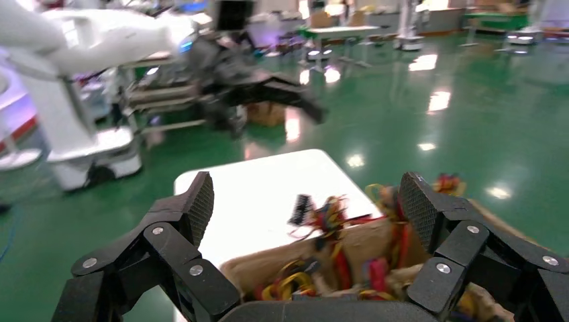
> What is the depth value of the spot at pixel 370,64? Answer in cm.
The spot at pixel 370,64 sits about 504.1 cm away.
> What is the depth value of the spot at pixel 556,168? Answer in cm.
The spot at pixel 556,168 sits about 214.0 cm away.
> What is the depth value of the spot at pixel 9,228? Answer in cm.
The spot at pixel 9,228 sits about 177.3 cm away.
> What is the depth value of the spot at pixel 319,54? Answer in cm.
The spot at pixel 319,54 sits about 528.7 cm away.
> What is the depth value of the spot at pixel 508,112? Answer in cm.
The spot at pixel 508,112 sits about 306.0 cm away.
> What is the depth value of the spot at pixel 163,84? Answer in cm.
The spot at pixel 163,84 sits about 319.6 cm away.
